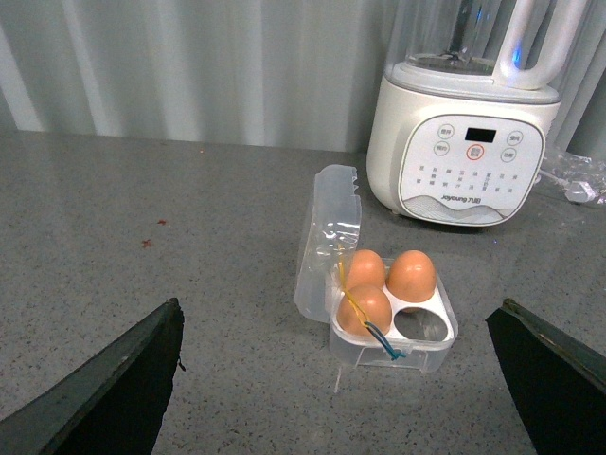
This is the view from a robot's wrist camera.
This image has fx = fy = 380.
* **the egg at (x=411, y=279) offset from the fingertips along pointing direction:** 17.6 cm
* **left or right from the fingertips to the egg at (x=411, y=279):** right
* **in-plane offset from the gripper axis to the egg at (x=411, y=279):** 8.2 cm to the right, then 12.1 cm down
